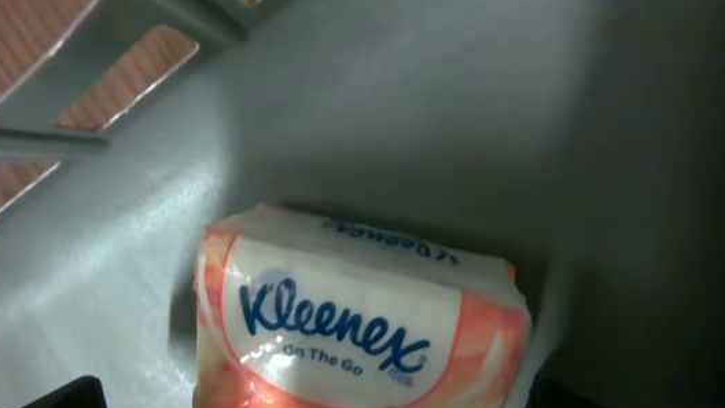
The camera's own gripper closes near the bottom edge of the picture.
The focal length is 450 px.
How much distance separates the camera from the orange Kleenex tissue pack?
The distance from the camera to the orange Kleenex tissue pack is 67mm.

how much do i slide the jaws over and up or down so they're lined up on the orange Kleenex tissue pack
Before approaching the orange Kleenex tissue pack, the arm must first move 8mm to the right and 32mm up.

